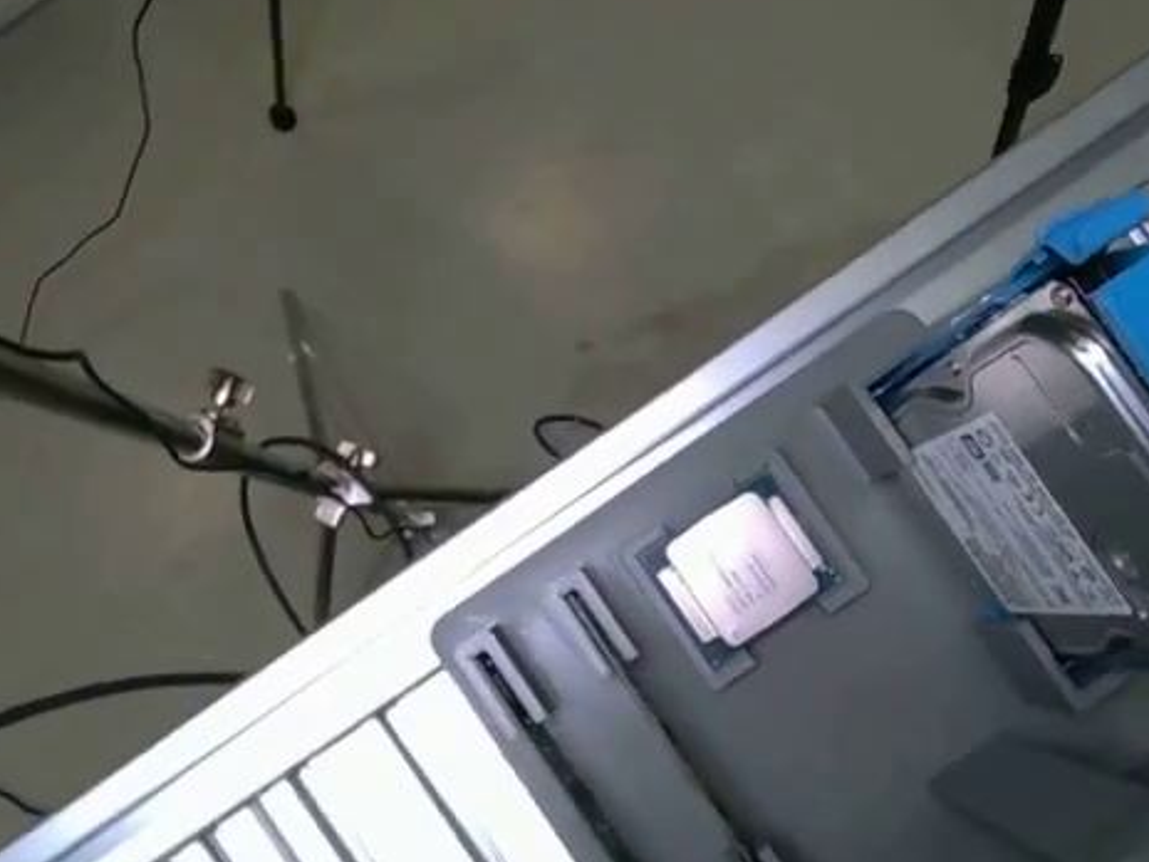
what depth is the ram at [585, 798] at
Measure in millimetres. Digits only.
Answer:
332
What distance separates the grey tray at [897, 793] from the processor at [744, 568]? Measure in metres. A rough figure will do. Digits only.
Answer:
0.10
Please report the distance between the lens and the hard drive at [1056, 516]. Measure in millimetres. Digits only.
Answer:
247
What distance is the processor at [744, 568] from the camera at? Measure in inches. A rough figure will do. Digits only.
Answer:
13
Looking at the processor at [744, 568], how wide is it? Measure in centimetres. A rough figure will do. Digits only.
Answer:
5
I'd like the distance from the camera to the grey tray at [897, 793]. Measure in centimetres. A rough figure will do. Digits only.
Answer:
34
